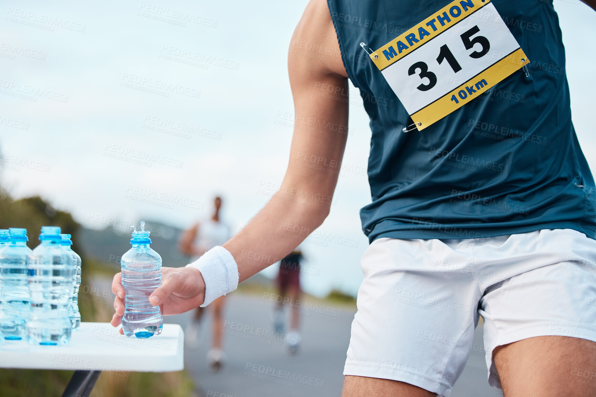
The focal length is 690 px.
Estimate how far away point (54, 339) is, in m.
0.998
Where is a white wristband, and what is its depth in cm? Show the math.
Position in the image: (217, 272)
Opposite edges: (216, 246), (217, 297)
Size in pixels = √((217 - 216)² + (297 - 246)²) = 51 px
True size ≈ 8.0 cm
Distance = focal length · true size / size in pixels = 690 · 8.0 / 51 = 108.2 cm
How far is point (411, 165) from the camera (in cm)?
101.6
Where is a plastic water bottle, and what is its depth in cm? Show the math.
Position in the image: (49, 290)
Opposite edges: (48, 344), (51, 226)
Size in pixels = √((51 - 48)² + (344 - 226)²) = 118 px
True size ≈ 17.3 cm
Distance = focal length · true size / size in pixels = 690 · 17.3 / 118 = 101.2 cm
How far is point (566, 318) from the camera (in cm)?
85.4
